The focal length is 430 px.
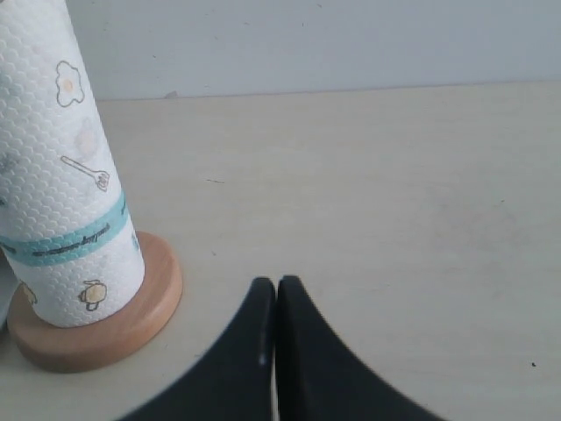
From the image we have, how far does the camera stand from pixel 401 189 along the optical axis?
0.447m

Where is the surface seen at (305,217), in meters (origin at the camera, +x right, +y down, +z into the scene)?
(0.025, 0.025, 0.419)

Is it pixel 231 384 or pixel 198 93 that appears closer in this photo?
pixel 231 384

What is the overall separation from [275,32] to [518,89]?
1.158 ft

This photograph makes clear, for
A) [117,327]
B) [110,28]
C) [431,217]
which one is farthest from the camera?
[110,28]

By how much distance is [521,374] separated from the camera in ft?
0.907

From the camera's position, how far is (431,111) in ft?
1.915

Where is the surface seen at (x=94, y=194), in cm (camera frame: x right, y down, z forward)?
(-11.0, 0.1, 25.8)

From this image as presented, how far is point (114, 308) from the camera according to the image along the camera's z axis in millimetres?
309

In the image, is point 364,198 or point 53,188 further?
point 364,198

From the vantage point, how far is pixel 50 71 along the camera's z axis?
0.214m

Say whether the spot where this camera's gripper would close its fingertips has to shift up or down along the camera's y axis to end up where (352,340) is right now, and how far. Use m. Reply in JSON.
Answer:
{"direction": "down", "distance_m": 0.073}

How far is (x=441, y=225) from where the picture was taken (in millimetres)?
396

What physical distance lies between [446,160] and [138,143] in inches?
15.02

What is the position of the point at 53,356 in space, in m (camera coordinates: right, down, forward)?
(-0.153, 0.112, 0.296)

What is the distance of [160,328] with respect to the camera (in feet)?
1.064

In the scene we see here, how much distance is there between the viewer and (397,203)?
0.427 m

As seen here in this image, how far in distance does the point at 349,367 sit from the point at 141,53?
2.145 ft

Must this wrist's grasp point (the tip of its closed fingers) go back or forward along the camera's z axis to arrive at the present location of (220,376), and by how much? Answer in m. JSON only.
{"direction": "back", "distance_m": 0.049}

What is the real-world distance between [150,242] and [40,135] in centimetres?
16.6

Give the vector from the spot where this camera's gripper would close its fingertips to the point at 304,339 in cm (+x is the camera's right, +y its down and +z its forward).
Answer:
(0.5, -0.3, -3.6)

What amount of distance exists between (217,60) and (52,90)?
0.450 m

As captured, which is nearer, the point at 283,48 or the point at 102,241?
the point at 102,241

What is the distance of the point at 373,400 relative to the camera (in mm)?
64

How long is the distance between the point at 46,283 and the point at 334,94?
1.611 ft

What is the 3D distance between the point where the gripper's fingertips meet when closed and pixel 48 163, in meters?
0.172

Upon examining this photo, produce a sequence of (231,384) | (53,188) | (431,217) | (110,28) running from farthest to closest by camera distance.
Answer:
1. (110,28)
2. (431,217)
3. (53,188)
4. (231,384)
